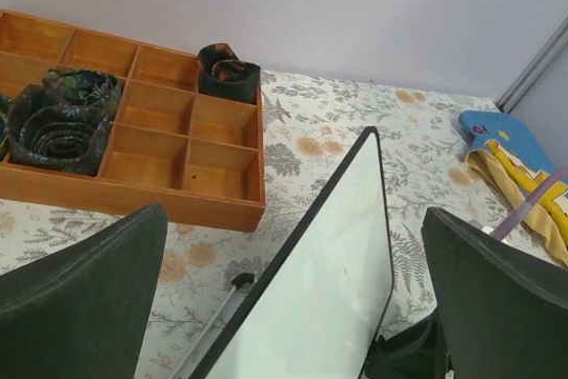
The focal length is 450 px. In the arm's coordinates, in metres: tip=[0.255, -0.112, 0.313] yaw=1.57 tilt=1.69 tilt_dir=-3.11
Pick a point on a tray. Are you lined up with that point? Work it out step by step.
Tray: pixel (184, 150)
Going straight down, the gripper lands at: (224, 359)
Offset right in the picture ≈ -0.053 m
Offset up in the picture ≈ 0.301 m
Picture right, in the arm's axes = (cos(yaw), sin(yaw)) = (cos(1.57), sin(1.57)) = (0.001, 1.000)
Picture up, in the arm's axes = (-sin(yaw), cos(yaw)) = (-1.000, 0.001)
Move = offset right × picture right + offset up × picture up = -0.053 × (0.001, 1.000) + 0.301 × (-1.000, 0.001) = (-0.301, -0.053) m
Goal = tip + move = (0.255, -0.112) + (-0.301, -0.053) = (-0.046, -0.165) m
Distance to move = √((-0.301)² + (-0.053)²) = 0.306 m
Lined up (within 0.02 m)? 0.306 ≥ 0.02, so no
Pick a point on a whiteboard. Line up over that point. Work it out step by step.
Whiteboard: pixel (283, 359)
Going straight down, the gripper lands at: (224, 359)
Offset right in the picture ≈ 0.044 m
Offset up in the picture ≈ 0.026 m
Picture right, in the arm's axes = (cos(yaw), sin(yaw)) = (cos(1.57), sin(1.57)) = (0.001, 1.000)
Picture up, in the arm's axes = (-sin(yaw), cos(yaw)) = (-1.000, 0.001)
Move = offset right × picture right + offset up × picture up = 0.044 × (0.001, 1.000) + 0.026 × (-1.000, 0.001) = (-0.026, 0.044) m
Goal = tip + move = (0.255, -0.112) + (-0.026, 0.044) = (0.229, -0.068) m
Distance to move = √((-0.026)² + 0.044²) = 0.051 m
Already lined up (within 0.02 m)? 0.051 ≥ 0.02, so no
